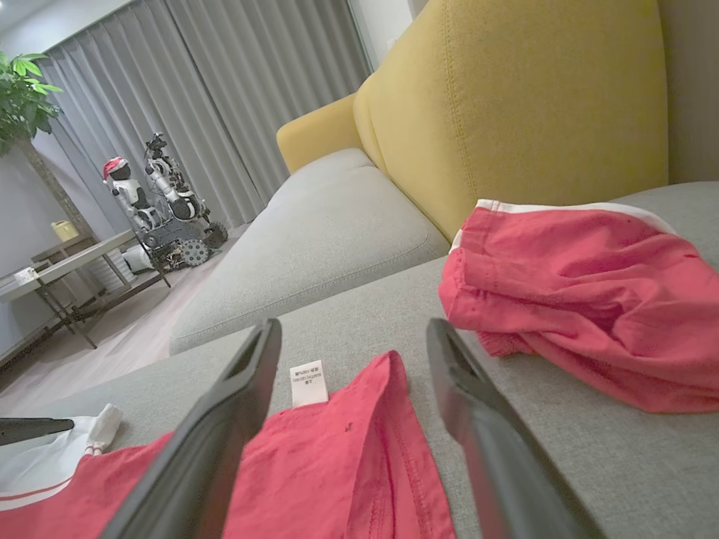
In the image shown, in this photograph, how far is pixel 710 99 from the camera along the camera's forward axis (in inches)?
18.46

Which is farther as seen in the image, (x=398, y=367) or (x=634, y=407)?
(x=398, y=367)

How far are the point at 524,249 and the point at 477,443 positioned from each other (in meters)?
0.23

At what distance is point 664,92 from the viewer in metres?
0.50

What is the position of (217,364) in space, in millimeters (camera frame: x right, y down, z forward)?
(-155, 105, 395)

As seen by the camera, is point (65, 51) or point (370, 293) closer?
point (370, 293)

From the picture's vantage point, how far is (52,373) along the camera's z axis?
179.6 cm

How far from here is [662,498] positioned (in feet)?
0.48

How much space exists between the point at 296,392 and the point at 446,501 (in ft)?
0.43

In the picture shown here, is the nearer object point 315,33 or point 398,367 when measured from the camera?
point 398,367

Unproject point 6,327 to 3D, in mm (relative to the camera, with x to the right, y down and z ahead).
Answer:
(-2037, 329, 2005)

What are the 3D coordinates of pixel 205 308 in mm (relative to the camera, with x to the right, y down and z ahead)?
(-291, 75, 689)

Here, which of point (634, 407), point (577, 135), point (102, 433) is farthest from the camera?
point (577, 135)

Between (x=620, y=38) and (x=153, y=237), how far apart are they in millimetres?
3166

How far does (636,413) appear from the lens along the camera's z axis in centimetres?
18.2

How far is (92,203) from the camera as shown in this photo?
348.4cm

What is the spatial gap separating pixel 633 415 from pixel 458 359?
148 millimetres

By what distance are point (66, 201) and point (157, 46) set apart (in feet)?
4.98

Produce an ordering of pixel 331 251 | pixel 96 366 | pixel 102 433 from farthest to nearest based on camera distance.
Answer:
pixel 96 366 → pixel 331 251 → pixel 102 433

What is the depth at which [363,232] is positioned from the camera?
0.72 m

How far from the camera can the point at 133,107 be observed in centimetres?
334.2

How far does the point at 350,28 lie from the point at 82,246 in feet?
9.11

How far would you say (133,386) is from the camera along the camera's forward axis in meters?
0.43
